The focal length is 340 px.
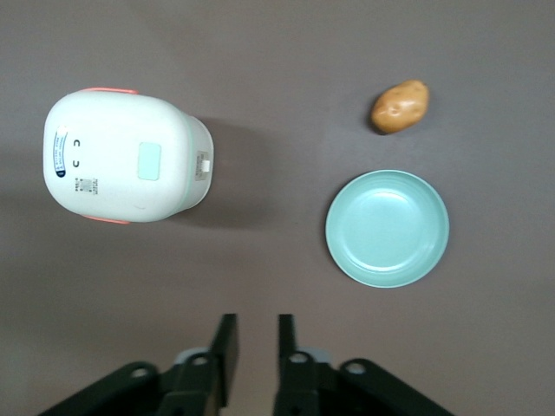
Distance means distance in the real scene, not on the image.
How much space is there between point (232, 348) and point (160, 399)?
55mm

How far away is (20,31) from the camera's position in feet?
1.894

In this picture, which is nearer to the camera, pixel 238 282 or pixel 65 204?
pixel 65 204

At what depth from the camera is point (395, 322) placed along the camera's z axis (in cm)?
58.8

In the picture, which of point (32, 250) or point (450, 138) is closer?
point (450, 138)

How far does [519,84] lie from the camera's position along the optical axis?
53.1 centimetres

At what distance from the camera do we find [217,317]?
1.999 ft

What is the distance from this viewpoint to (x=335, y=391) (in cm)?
10.0

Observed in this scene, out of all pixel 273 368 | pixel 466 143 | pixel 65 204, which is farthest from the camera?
pixel 273 368

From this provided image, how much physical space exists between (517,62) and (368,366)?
0.619 metres

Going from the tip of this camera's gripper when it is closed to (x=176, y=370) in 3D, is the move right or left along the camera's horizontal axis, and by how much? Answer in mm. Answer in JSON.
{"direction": "left", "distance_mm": 23}

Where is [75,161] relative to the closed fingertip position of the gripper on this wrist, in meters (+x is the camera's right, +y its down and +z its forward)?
(-0.245, -0.112, 0.254)

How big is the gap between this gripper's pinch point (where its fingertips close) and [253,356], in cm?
51.0

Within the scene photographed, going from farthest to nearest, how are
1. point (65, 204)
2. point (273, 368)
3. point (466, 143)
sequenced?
point (273, 368) > point (466, 143) > point (65, 204)

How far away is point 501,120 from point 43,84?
784 millimetres

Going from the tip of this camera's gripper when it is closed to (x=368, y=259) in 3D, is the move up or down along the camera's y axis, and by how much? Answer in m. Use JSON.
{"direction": "down", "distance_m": 0.034}

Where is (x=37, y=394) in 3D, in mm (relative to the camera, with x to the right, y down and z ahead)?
(-481, 368, 655)

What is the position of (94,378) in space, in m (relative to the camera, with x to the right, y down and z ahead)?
(-0.362, 0.330, 0.642)

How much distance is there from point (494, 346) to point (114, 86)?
0.807 m

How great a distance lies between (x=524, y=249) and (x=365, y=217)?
0.274 m

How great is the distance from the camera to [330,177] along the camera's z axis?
569 millimetres

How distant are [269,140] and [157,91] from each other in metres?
0.212

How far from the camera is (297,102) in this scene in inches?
22.00

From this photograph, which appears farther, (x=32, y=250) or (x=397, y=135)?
(x=32, y=250)

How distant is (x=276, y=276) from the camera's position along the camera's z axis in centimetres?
59.4

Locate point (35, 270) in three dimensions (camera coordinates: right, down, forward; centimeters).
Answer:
(-46.5, 11.7, 62.4)

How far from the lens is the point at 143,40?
56.5 cm
